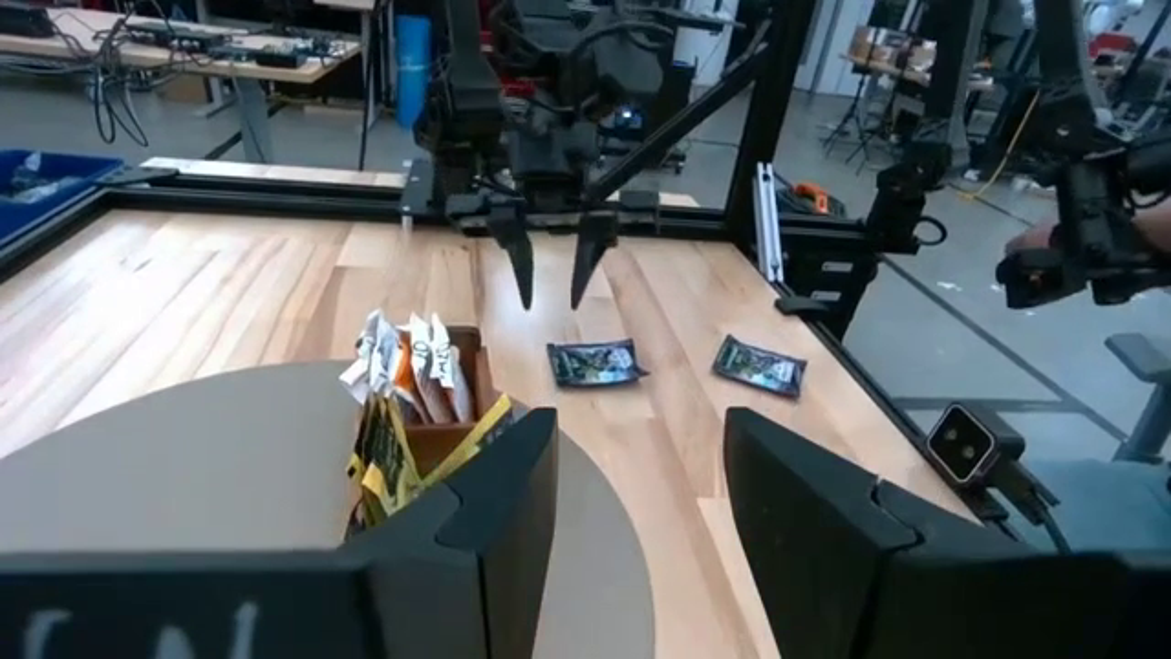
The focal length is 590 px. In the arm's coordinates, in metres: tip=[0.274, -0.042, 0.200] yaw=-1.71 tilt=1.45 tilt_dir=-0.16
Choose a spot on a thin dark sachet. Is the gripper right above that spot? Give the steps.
Thin dark sachet: pixel (591, 365)
Where the gripper would land: below the image
Error right in the image ~ 0.013 m
Error up in the image ~ 0.332 m
Image right, in the arm's axes = (cos(yaw), sin(yaw)) = (cos(-1.71), sin(-1.71)) = (-0.139, -0.990)
Image up, in the arm's axes = (-sin(yaw), cos(yaw)) = (0.990, -0.139)
Move = error right * image right + error up * image up = 0.013 * (-0.139, -0.990) + 0.332 * (0.990, -0.139) = (0.327, -0.059) m
New position = tip + move = (0.274, -0.042) + (0.327, -0.059) = (0.601, -0.101) m
Length of the move = sqrt(0.327**2 + (-0.059)**2) = 0.332 m
Lined up (within 0.02 m)? 0.332 >= 0.02, so no
